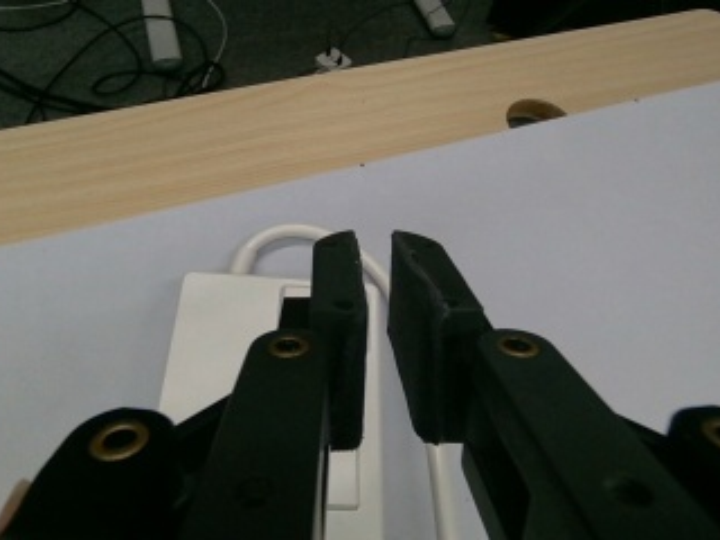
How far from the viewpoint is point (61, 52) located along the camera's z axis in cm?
118.2

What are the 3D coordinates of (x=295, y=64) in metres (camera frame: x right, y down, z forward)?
(-0.169, -0.540, 1.274)

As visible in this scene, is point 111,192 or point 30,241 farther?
point 111,192

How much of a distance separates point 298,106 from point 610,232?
20.5cm

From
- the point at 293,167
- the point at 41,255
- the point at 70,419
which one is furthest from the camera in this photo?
the point at 293,167

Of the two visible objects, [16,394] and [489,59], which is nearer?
[16,394]

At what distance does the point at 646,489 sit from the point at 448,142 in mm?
294

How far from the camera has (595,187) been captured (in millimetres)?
293

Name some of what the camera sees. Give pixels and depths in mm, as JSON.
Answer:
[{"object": "strip", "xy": [223, 327], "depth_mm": 197}]

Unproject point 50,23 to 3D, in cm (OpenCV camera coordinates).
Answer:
(-80.2, -63.8, 122.3)

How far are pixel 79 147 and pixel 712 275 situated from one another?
369mm

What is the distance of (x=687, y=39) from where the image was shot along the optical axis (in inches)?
16.43

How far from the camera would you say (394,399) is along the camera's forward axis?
21.6 cm

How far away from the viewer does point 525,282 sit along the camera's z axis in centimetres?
25.5

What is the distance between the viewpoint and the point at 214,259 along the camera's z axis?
0.238 m

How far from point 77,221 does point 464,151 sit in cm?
22.3

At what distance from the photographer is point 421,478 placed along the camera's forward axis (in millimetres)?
202

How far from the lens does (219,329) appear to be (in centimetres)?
19.6
